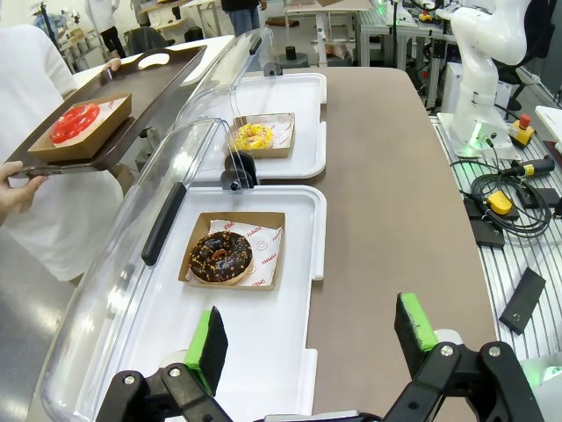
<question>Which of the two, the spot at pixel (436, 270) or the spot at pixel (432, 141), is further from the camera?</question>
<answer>spot at pixel (432, 141)</answer>
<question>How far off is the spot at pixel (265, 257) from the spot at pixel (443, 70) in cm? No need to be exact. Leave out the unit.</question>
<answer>243</answer>
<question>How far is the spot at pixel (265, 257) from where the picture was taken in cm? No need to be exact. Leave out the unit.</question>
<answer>48</answer>
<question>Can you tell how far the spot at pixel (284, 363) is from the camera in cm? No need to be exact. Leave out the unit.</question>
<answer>36</answer>
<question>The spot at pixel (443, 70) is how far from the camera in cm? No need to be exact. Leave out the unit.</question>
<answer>211</answer>
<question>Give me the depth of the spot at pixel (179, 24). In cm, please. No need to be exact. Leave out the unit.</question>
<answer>381</answer>
